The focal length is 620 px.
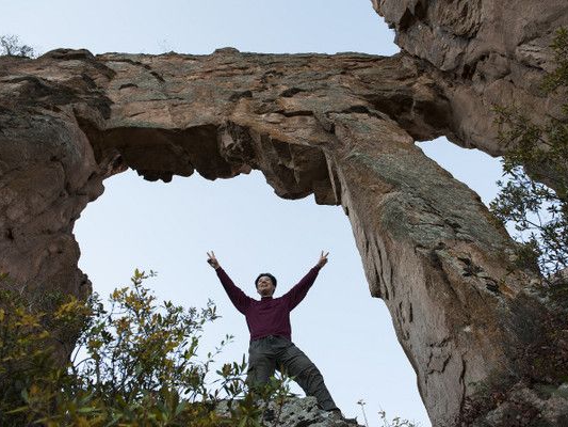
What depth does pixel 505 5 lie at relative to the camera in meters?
14.8

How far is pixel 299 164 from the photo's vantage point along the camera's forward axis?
625 inches

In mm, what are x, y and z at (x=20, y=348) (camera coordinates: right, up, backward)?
(-1878, -962, -4460)

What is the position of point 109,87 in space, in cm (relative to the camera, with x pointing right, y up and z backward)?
(-545, 394, -1942)

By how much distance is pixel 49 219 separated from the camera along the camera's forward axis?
13.9 metres

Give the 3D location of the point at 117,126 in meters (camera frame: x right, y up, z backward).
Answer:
(-4.59, 2.40, -17.22)

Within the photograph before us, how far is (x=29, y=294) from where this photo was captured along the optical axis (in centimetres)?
945

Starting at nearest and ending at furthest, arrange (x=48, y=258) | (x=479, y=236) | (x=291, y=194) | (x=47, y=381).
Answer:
1. (x=47, y=381)
2. (x=479, y=236)
3. (x=48, y=258)
4. (x=291, y=194)

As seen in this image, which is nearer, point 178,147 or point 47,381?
point 47,381

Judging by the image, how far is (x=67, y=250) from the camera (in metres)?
14.2

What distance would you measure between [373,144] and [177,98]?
23.2 feet

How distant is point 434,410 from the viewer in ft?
30.1

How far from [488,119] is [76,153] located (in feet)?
35.3

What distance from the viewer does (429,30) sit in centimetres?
1877

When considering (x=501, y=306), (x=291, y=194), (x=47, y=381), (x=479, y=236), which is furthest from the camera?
(x=291, y=194)

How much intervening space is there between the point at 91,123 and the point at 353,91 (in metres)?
7.78

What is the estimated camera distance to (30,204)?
42.8 feet

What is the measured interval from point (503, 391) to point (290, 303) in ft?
12.4

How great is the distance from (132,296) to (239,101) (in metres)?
13.3

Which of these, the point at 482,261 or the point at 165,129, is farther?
the point at 165,129

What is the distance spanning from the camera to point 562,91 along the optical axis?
43.5 ft

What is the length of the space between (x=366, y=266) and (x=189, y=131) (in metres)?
7.38

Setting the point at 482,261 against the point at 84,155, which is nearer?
the point at 482,261
